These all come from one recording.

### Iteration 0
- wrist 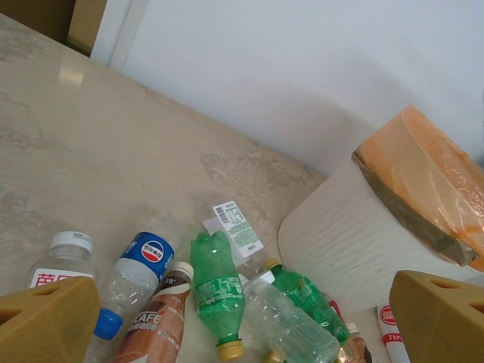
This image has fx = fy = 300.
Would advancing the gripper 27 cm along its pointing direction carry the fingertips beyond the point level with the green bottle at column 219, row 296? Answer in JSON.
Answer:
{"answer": true}

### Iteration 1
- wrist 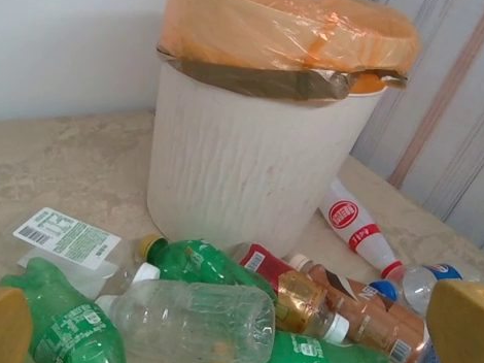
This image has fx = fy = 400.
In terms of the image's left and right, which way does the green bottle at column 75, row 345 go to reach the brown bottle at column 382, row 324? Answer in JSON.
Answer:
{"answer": "right"}

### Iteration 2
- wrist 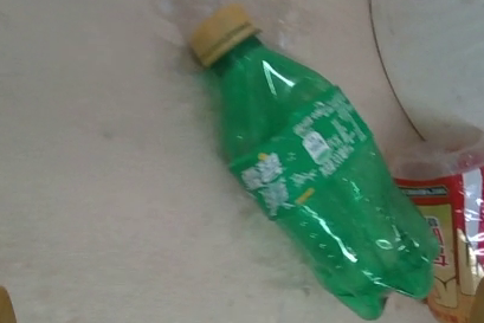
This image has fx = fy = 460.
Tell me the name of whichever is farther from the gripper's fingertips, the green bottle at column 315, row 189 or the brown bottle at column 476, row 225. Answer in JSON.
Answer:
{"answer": "brown bottle"}
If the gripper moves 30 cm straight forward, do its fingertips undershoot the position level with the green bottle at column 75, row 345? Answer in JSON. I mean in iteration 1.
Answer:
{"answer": false}
